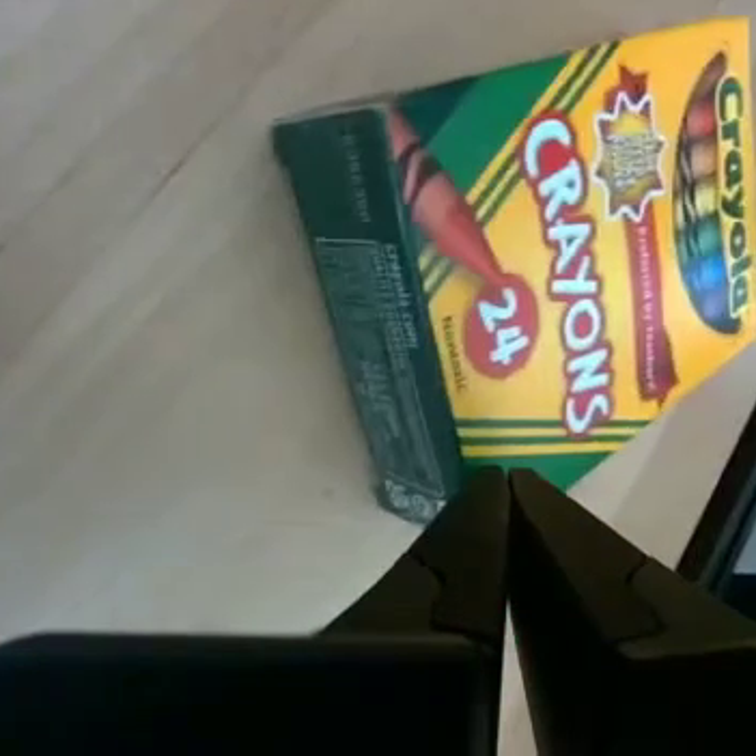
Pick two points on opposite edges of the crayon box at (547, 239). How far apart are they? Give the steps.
True size ≈ 7.1 cm
Opposite edges: (507, 68), (599, 460)
Size in pixels = √((599 - 507)² + (460 - 68)²) = 403 px
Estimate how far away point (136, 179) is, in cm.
9.6
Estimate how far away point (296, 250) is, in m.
0.114
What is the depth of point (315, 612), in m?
0.129
